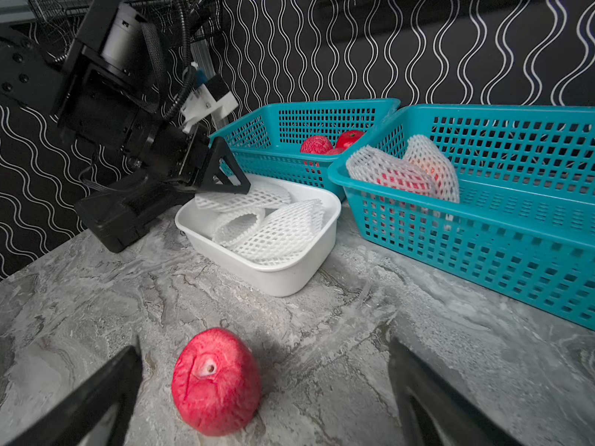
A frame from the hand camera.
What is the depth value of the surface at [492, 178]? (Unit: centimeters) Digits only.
41.2

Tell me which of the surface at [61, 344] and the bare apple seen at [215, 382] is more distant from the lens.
surface at [61, 344]

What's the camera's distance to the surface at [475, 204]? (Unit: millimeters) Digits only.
396

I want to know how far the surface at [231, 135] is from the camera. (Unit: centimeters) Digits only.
58.2

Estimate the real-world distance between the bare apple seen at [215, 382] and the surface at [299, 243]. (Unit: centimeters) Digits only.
17.4

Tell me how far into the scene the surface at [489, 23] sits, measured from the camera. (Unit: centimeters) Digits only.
40.8

